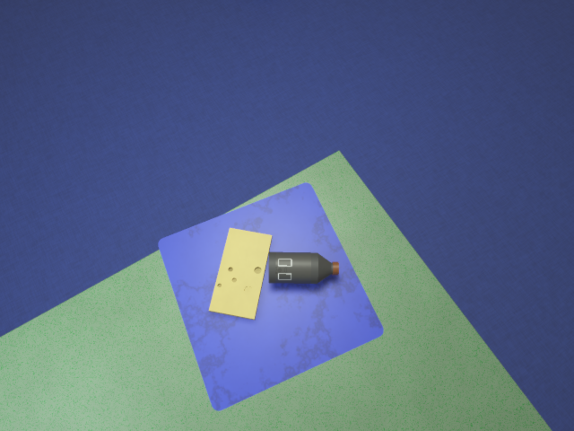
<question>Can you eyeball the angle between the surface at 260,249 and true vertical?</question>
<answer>About 90 deg</answer>
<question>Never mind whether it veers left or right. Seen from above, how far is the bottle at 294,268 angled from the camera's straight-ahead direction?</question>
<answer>About 90 deg</answer>
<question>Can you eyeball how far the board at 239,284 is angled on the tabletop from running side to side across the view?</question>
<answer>About 79 deg</answer>
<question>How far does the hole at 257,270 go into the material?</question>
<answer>About 1.1 cm</answer>
